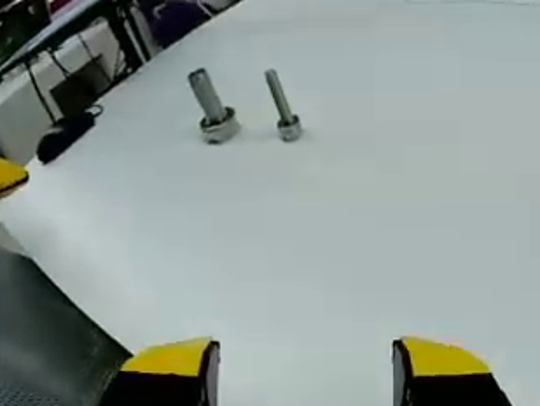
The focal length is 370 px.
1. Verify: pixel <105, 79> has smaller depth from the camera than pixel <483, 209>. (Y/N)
N
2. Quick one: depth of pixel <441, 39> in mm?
356
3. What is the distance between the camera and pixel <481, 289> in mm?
154
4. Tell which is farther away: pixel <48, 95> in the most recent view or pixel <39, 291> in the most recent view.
pixel <48, 95> in the most recent view
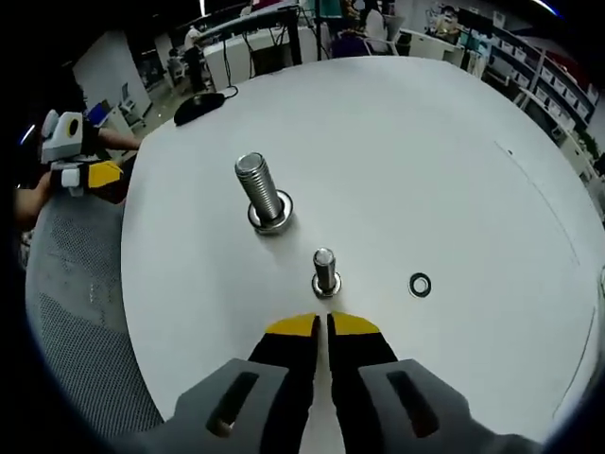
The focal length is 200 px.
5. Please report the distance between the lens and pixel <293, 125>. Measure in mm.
231
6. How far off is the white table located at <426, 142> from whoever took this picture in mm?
203
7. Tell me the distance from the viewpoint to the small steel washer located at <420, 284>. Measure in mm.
127
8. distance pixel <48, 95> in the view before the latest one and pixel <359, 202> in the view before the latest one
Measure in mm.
2032
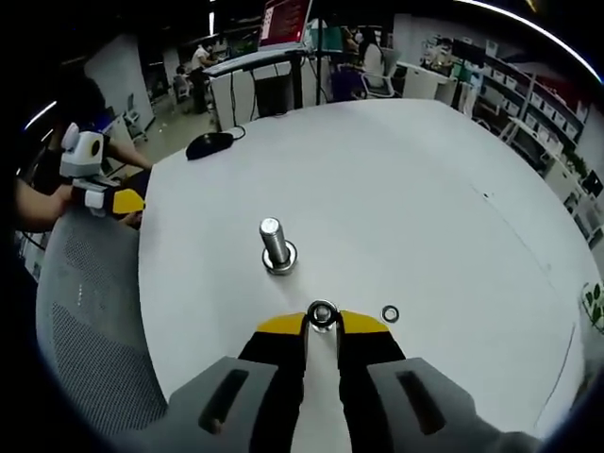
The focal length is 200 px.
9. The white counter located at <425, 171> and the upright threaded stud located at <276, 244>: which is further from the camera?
white counter
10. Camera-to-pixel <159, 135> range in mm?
2377
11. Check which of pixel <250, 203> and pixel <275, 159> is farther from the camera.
pixel <275, 159>
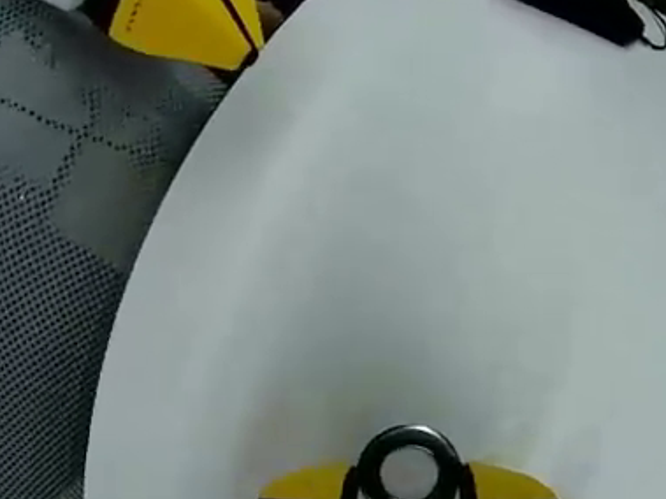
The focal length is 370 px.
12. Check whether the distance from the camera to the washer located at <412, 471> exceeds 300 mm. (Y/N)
N
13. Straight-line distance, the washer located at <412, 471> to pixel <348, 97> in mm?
162
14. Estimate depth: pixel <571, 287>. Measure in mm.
120
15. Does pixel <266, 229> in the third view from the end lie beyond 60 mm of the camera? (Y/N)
Y
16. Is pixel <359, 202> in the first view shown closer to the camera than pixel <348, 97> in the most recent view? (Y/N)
N
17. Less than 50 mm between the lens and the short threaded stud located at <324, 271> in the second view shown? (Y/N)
N
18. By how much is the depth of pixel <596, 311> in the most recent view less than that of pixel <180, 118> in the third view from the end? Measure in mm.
163
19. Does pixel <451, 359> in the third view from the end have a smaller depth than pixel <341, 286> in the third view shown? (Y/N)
Y
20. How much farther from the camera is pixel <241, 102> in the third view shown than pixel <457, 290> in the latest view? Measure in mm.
1417
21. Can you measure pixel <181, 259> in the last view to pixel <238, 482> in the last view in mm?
94
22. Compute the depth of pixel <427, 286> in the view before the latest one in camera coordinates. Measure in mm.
188
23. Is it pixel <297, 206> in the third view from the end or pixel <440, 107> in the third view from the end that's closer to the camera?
pixel <297, 206> in the third view from the end
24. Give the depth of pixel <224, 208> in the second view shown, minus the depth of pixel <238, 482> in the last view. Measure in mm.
58
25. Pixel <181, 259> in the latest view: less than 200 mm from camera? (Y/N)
Y
